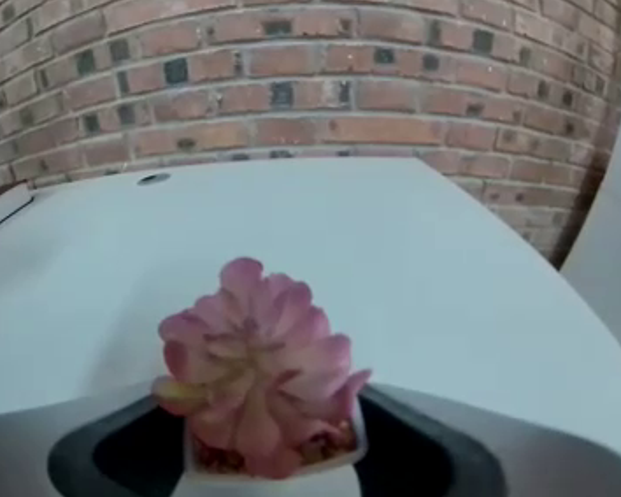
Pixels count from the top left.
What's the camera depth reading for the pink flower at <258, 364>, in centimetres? 8.6 cm
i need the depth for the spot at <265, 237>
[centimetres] 25.9 cm
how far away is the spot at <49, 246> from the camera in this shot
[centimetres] 24.2 cm
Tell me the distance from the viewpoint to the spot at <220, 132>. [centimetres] 43.7 cm
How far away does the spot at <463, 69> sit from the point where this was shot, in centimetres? 40.1 cm
